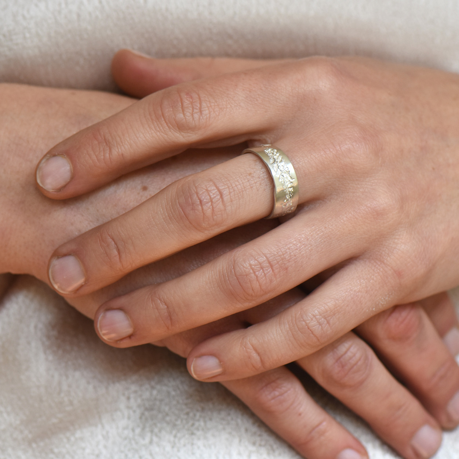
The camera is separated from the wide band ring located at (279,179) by 18.9 centimeters.
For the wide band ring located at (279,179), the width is 0.6 centimeters.
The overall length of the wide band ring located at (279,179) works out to 2.0 centimeters.
